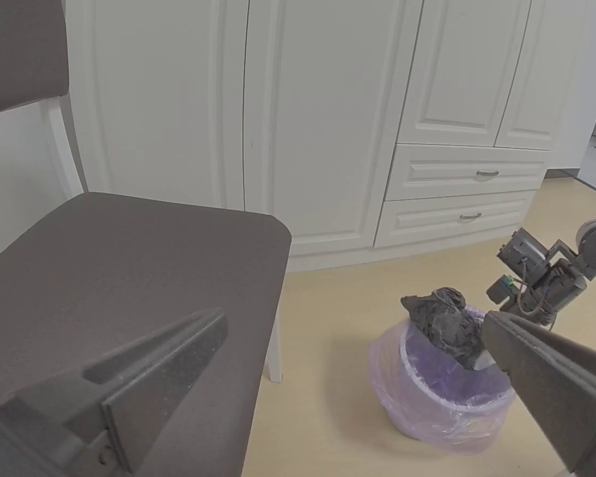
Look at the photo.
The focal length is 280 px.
How far does the spot at pixel 520,124 lie from the point of view of this shot? Round it. Reply in plain English.
Answer:
It's roughly 29 inches from the lens.
between the spot at pixel 379,350 and the spot at pixel 175,158 which is further from camera
Reply in plain English.
Answer:
The spot at pixel 175,158 is further away.
Depth of the spot at pixel 327,161 from the viewer? Round it. Reply in plain English.
Answer:
28 inches from the camera.
